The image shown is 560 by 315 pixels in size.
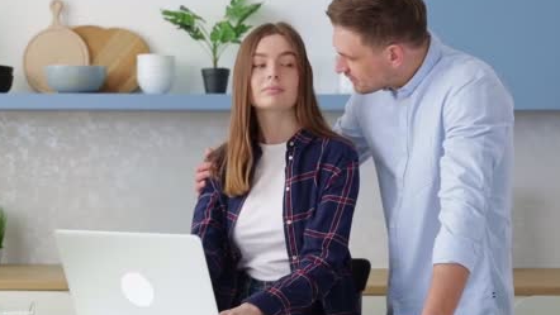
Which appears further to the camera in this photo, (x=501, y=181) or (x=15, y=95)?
(x=15, y=95)

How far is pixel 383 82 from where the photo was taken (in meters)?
2.56

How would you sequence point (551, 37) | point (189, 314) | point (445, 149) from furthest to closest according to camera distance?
point (551, 37), point (445, 149), point (189, 314)

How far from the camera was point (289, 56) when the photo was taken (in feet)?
8.69

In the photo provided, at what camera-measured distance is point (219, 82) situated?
3.88 metres

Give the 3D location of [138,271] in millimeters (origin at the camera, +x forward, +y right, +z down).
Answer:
(2009, -256, 207)

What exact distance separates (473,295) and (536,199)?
1.75m

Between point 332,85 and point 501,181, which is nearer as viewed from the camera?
point 501,181

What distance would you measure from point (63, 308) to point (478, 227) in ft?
5.73

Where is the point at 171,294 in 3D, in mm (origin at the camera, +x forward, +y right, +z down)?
(1989, -194, 246)

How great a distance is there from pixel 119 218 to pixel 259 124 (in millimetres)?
1575

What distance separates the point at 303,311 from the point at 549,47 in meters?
1.65

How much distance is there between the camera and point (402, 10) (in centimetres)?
247

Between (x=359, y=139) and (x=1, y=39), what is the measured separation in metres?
1.77

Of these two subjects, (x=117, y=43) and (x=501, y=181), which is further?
(x=117, y=43)

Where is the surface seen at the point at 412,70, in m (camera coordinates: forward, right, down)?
(2.56, 0.30, -0.20)

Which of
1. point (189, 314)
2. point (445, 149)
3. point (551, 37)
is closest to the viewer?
point (189, 314)

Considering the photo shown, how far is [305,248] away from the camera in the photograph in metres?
2.46

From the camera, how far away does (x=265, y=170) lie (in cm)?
262

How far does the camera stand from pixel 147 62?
12.7ft

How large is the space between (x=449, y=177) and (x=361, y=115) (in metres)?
0.50

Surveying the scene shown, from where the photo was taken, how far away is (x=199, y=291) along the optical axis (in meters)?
1.95

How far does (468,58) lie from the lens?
2.51 metres
